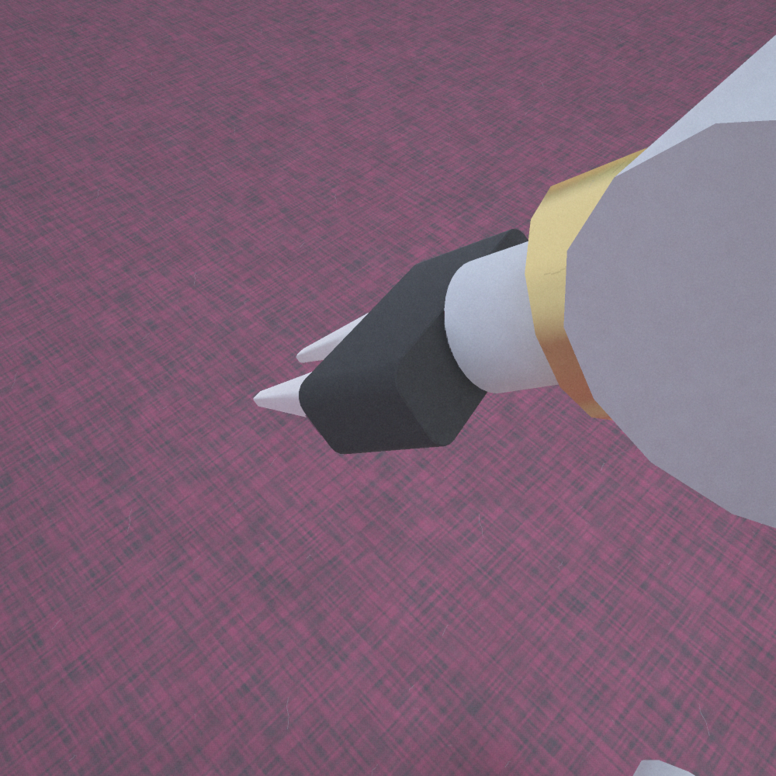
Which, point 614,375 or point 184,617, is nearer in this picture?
point 614,375

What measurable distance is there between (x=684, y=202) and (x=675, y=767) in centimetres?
42.7

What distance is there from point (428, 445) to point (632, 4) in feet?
5.184

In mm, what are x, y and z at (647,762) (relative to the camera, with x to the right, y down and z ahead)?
(172, 248, 449)

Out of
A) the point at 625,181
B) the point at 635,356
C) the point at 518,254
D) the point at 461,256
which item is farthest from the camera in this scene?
the point at 461,256

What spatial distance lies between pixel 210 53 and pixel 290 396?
1.232 metres

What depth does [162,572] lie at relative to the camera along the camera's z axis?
656 millimetres

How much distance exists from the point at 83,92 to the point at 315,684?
3.593 ft

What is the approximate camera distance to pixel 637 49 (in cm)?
133.1

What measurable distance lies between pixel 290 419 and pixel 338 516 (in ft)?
0.444

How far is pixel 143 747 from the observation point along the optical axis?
562mm

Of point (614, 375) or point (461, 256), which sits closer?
point (614, 375)

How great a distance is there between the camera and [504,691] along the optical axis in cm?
59.4

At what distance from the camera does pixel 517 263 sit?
20.7 cm

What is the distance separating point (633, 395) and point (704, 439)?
1.9 centimetres

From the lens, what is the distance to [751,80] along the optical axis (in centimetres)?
13.0

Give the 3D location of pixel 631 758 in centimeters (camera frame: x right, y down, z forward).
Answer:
(20.2, 30.8, 56.3)

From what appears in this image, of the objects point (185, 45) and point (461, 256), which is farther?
point (185, 45)

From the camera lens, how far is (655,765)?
0.438m

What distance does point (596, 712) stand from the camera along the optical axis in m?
0.584

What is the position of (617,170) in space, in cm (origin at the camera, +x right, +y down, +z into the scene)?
(6.0, -5.7, 17.7)

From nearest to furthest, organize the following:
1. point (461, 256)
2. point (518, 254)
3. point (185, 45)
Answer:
point (518, 254)
point (461, 256)
point (185, 45)

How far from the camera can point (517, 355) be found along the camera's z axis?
0.209m
